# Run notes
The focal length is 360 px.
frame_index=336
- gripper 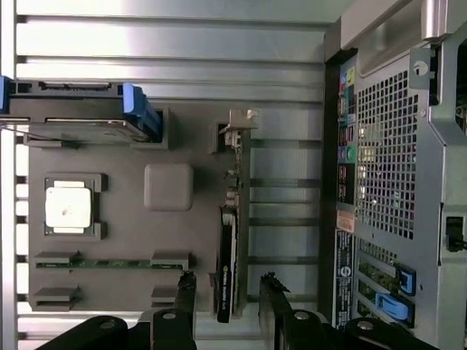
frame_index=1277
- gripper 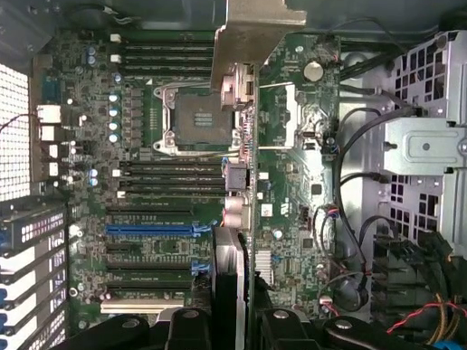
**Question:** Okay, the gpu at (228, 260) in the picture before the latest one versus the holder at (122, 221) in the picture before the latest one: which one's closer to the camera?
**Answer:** The gpu, by the look of it.

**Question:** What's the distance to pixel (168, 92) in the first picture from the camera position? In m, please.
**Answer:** The depth is 0.355 metres.

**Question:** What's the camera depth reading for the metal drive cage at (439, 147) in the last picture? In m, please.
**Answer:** Roughly 0.308 metres from the viewpoint.

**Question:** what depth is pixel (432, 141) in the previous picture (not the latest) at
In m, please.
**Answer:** The depth is 0.213 metres.

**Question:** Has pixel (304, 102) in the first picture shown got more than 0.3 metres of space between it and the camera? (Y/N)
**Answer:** Y

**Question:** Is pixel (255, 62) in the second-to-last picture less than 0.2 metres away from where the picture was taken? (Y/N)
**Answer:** N

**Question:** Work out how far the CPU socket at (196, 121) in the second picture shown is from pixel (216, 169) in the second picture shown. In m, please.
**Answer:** The distance is about 0.053 metres.

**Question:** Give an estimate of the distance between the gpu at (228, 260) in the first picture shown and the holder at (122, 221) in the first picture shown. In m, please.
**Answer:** Around 0.126 metres.

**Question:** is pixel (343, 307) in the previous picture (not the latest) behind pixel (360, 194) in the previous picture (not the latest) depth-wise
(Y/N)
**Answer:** Y

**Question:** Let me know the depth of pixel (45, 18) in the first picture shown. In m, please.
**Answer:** The depth is 0.344 metres.

